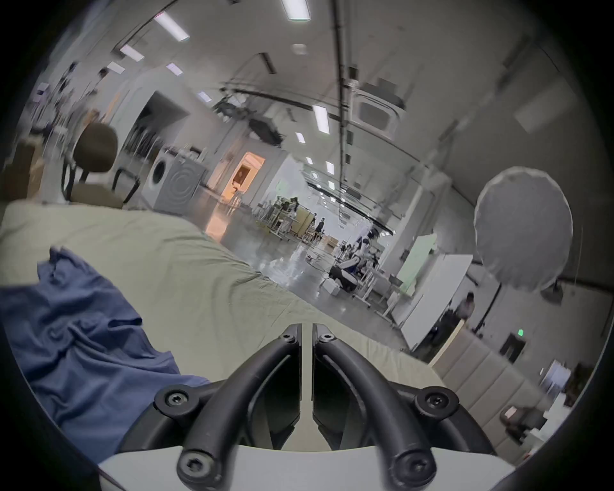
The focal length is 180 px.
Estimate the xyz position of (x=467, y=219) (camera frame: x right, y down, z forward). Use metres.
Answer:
(6.419, -1.081, 5.408)

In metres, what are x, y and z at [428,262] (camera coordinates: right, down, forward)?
(2.773, 0.381, 3.592)

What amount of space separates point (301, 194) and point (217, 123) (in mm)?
4797

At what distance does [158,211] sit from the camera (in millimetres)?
1866

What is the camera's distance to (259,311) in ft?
2.334

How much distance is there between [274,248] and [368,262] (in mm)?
2223

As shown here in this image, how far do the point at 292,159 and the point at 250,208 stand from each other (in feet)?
8.904

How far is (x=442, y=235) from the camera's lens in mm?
5714

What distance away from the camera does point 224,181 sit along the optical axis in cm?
694.6

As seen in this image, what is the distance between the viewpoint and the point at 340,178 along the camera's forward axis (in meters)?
7.453

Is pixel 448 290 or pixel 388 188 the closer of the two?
pixel 448 290

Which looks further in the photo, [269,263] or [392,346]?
[269,263]

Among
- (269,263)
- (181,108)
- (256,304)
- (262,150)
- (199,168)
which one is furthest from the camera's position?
(262,150)

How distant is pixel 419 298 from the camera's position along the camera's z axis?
3.074m

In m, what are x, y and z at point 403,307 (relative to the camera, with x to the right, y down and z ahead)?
(2.114, 1.344, 3.515)

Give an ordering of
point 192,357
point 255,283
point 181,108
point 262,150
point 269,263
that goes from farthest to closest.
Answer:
point 262,150
point 181,108
point 269,263
point 255,283
point 192,357

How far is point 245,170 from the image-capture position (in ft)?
23.405

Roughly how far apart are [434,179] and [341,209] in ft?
13.847

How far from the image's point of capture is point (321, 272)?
4523mm

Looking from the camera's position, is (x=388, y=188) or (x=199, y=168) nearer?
(x=199, y=168)

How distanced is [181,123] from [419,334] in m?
8.911

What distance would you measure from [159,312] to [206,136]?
7868 mm

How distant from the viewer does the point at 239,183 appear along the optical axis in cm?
717.9
